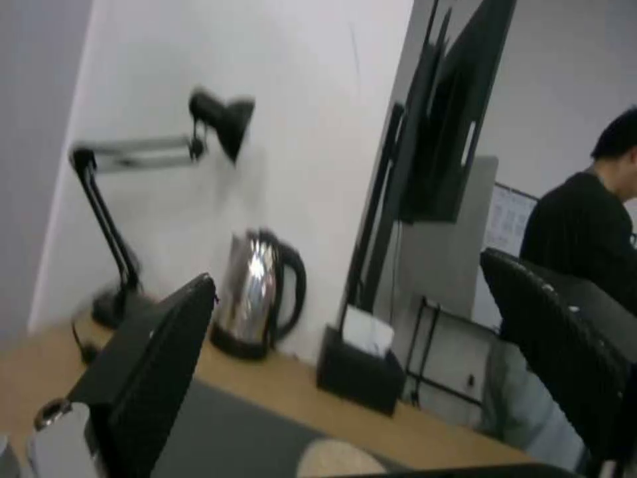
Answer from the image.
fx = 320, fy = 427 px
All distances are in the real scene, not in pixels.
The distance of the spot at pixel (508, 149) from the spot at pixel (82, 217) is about 304.5 centimeters.
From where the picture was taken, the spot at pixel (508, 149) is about 279.4 centimeters away.
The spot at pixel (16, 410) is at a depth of 41.0 centimeters.
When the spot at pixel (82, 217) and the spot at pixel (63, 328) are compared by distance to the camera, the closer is the spot at pixel (63, 328).
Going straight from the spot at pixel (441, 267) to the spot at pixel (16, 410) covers 172.9 centimeters.
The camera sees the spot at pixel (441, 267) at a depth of 177.5 centimeters.
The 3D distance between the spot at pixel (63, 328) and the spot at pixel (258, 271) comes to 37.8 centimeters.
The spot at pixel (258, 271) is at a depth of 75.4 centimeters.
